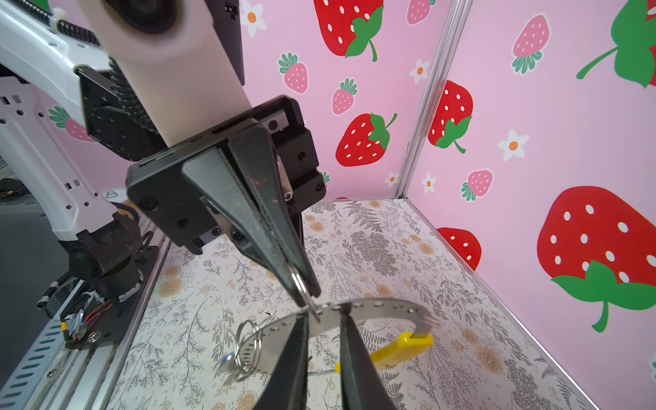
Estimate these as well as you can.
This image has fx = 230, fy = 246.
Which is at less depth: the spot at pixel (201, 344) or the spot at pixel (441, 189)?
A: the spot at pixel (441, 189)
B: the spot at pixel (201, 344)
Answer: B
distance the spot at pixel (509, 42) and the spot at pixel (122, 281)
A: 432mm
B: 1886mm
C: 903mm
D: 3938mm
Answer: C
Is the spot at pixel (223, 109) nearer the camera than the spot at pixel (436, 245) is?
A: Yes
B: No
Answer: A
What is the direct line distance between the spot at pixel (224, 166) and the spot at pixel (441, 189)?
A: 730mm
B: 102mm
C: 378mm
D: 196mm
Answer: A
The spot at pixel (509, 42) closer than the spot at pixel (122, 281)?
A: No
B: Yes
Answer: A
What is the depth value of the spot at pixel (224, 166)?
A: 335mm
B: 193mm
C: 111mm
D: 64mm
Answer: C
